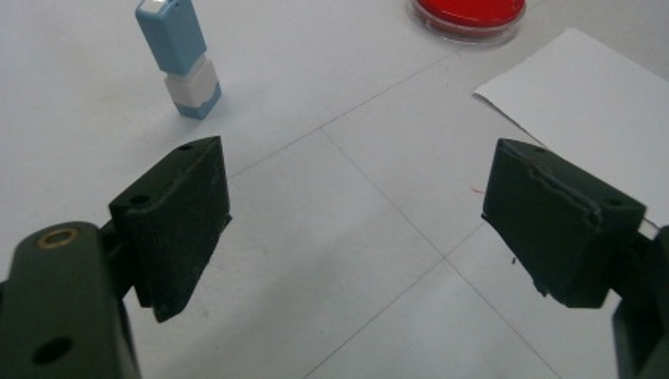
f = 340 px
Question: For the log: distance between the stamp at column 177, row 56 and pixel column 612, row 46 in centimeters? Reply in plain English.
Answer: Between the stamp at column 177, row 56 and pixel column 612, row 46, the distance is 27.4 cm.

Question: Which has more distance from the camera: the stamp at column 177, row 56 or pixel column 284, row 349? Reply in plain English.
Answer: Between pixel column 284, row 349 and the stamp at column 177, row 56, the one lying at greater depth is the stamp at column 177, row 56.

Question: Is pixel column 612, row 46 less than 60 cm from the camera?
Answer: yes

Question: How far does pixel column 328, row 103 sit from pixel column 250, row 311 in centimeters? Reply in plain English.
Answer: A string stretched from pixel column 250, row 311 to pixel column 328, row 103 would measure 11.8 cm.

Question: Is pixel column 328, row 103 at a shallower depth than pixel column 250, row 311?
Answer: no

Question: Guess how far pixel column 171, row 362 is from the lens. (Unit: centimeters) Reply in plain English.
Answer: The z-distance from the camera to pixel column 171, row 362 is 12.4 cm.

Question: Estimate the distance between the camera and pixel column 262, row 193. (Unit: centimeters) Reply in plain English.
Answer: The camera sees pixel column 262, row 193 at a depth of 16.3 cm.

Question: Compute the depth of pixel column 234, row 362 in camera coordinates. (Unit: centimeters) Reply in plain English.
Answer: From where the picture was taken, pixel column 234, row 362 is about 12.5 cm away.

